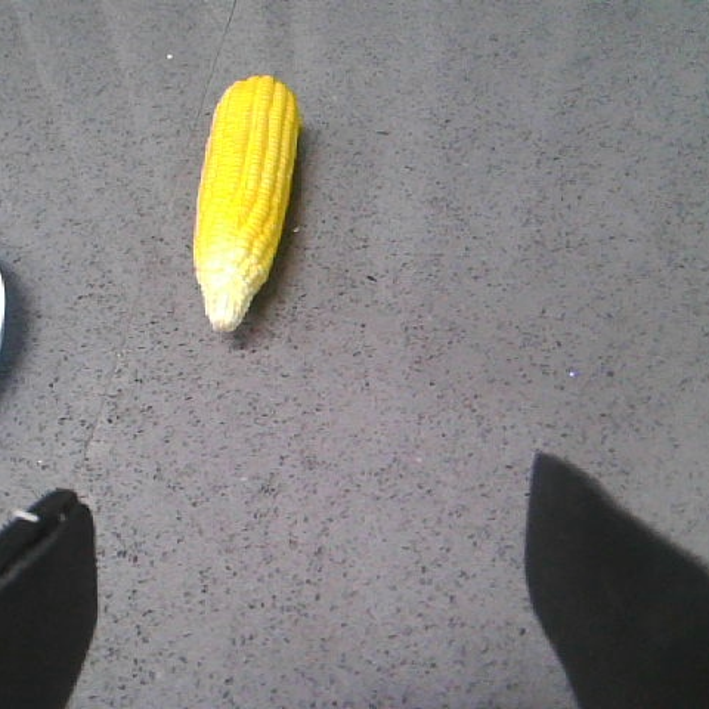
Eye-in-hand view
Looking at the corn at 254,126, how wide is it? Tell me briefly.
Close to 4.6 cm.
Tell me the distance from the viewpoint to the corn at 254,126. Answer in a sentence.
It's roughly 40.5 cm from the lens.
